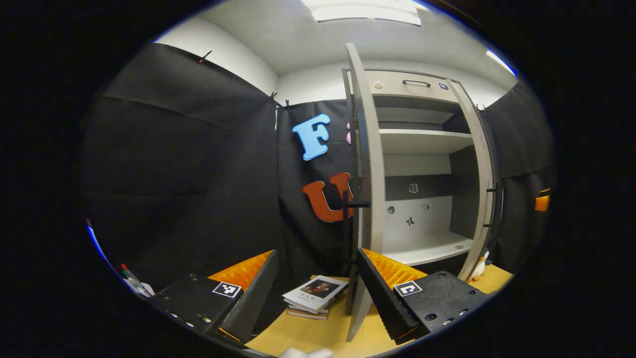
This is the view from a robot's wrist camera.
In this image, the depth of the surface at x=188, y=175 is roughly 0.463 m.
Comparing the surface at x=390, y=90 and the surface at x=296, y=154, the more distant object is the surface at x=296, y=154.
The surface at x=304, y=134 sits 1.034 m from the camera.
The z-distance from the camera to the surface at x=249, y=91 is 0.736 m.
The estimated distance from the surface at x=390, y=90 to the surface at x=278, y=186 is 0.879 m.
